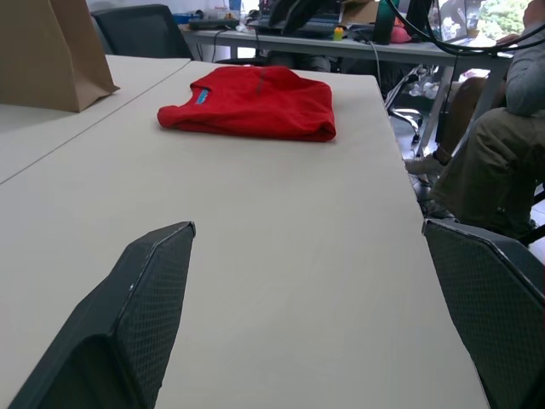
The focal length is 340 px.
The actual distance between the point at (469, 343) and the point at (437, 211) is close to 136 cm.
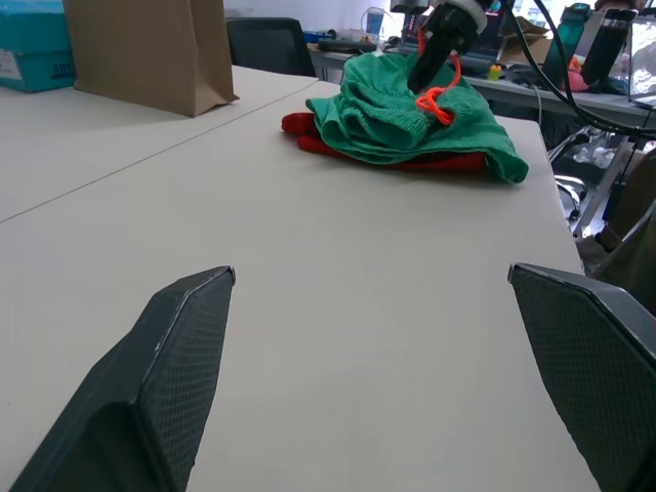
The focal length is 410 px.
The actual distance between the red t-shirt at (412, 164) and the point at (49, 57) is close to 50 cm.
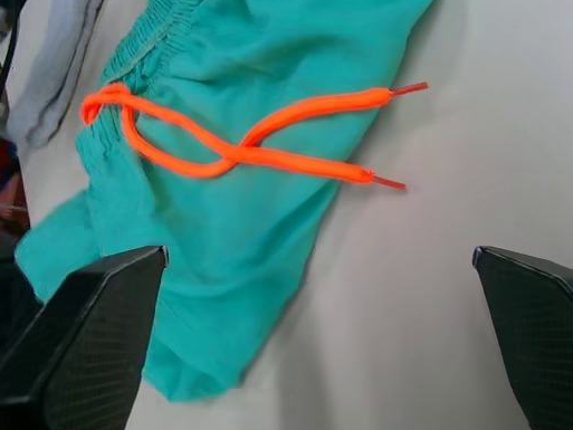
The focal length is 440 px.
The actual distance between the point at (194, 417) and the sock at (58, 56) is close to 38 cm.
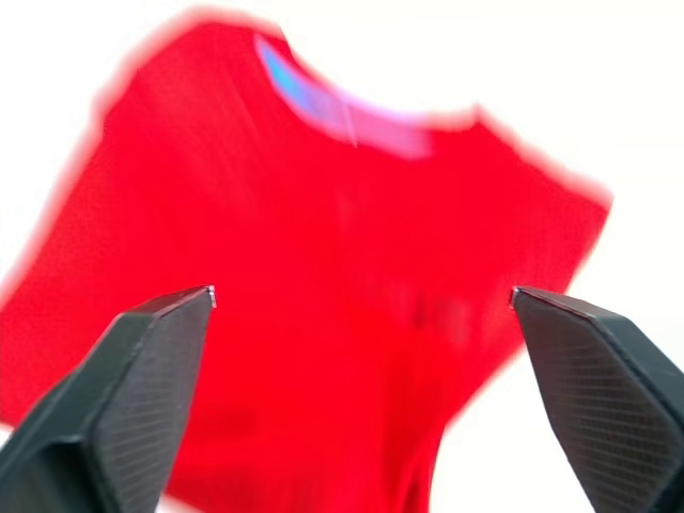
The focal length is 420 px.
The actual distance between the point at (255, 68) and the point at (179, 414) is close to 18 cm.
